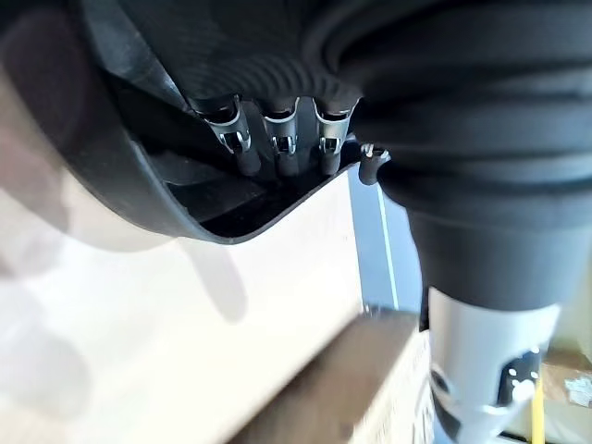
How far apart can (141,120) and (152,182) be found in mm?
51

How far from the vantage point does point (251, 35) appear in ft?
0.210

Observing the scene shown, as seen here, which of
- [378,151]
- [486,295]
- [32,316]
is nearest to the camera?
[486,295]

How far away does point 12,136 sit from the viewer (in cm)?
8.8

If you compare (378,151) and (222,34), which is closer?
(222,34)

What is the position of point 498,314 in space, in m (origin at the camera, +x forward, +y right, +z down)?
(0.062, 0.042, 0.016)

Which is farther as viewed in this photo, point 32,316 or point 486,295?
point 32,316

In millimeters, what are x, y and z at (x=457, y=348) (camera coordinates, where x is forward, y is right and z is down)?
(71, 38, 27)

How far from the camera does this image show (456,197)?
0.055 m

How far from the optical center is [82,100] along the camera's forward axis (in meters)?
0.079

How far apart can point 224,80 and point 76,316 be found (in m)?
0.097

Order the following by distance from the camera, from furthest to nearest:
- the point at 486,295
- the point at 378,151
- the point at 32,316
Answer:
1. the point at 378,151
2. the point at 32,316
3. the point at 486,295

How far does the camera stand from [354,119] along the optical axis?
0.066 m

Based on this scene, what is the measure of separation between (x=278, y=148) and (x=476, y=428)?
0.138 meters

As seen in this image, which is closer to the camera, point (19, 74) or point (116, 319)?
point (19, 74)

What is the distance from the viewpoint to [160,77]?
0.415 feet

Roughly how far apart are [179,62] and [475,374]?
0.361 ft

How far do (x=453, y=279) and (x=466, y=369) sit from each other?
0.025 metres

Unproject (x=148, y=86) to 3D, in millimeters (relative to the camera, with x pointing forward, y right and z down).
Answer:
(123, -66, -65)

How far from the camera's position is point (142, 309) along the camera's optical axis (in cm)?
12.5

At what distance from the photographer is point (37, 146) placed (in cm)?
9.3

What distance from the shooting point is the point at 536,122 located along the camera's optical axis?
0.147 feet

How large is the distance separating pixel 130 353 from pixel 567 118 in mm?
152
